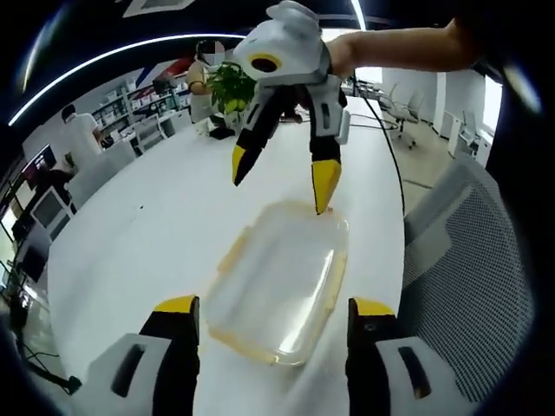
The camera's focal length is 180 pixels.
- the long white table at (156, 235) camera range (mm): 319
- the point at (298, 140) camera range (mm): 558
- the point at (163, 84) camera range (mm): 2688
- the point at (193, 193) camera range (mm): 408
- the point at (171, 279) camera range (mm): 243
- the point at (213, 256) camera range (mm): 269
